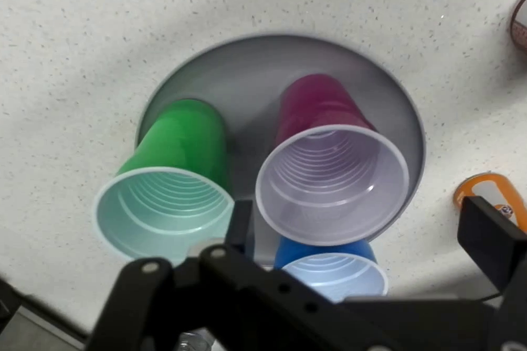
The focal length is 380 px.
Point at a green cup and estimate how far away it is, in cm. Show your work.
Location: (163, 204)
Edge pixels: (127, 257), (224, 134)
Span in the image = √((224 - 127)² + (257 - 134)²) = 157 px
Real span ≈ 11.7 cm
Depth = focal length × real span / span in the image = 380 × 11.7 / 157 = 28.3 cm
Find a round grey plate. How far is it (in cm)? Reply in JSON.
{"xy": [238, 76], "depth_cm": 31.1}
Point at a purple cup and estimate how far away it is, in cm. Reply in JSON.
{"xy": [334, 176], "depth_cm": 30.1}
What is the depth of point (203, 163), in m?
0.25
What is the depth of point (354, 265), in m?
0.34
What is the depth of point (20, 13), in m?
0.28
